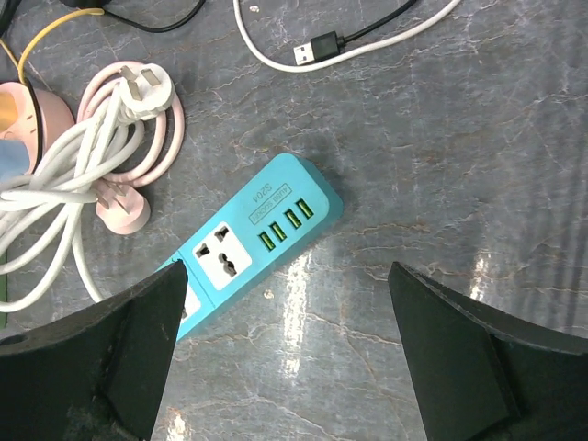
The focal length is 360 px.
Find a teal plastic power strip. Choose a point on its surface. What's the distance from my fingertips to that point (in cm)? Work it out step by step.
Where the fingertips would meet: at (287, 271), depth ≈ 14.9 cm
Teal plastic power strip: at (288, 204), depth ≈ 21.4 cm
Forward = object depth − fingertip depth = 21.4 − 14.9 = 6.5 cm
Right of the fingertips ≈ 0.0 cm
Down from the fingertips ≈ -3.1 cm
Distance = √(forward² + right² + down²) = √(6.5² + 0.0² + (-3.1)²) = 7.2 cm
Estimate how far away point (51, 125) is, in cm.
29.8
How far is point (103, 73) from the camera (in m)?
0.30
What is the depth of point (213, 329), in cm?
27.1
